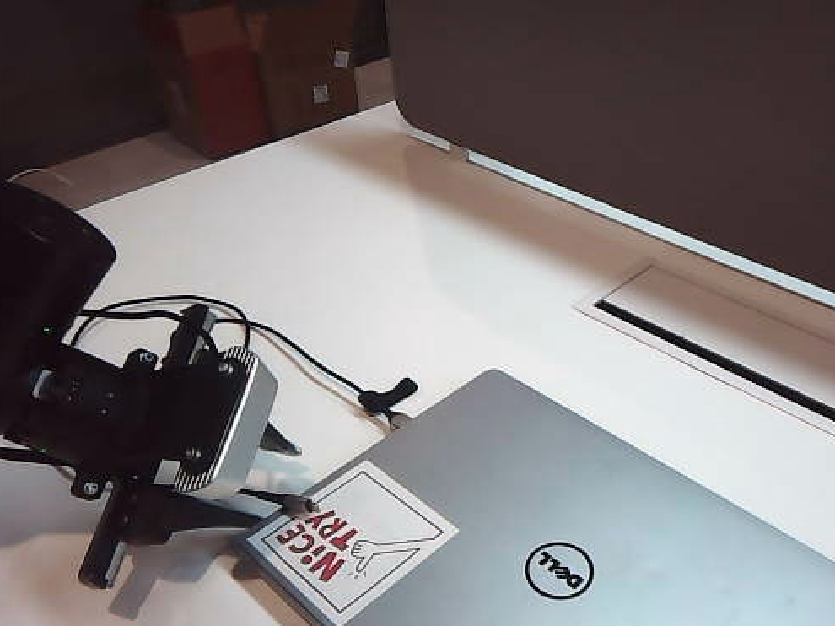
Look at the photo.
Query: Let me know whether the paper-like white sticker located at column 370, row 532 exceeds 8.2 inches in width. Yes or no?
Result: No
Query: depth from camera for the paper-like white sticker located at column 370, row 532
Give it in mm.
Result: 467 millimetres from the camera.
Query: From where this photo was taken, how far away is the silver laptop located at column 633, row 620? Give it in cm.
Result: I'd say 42.4 centimetres.
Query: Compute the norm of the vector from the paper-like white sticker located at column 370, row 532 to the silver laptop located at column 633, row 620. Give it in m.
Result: Estimated: 0.165 metres.
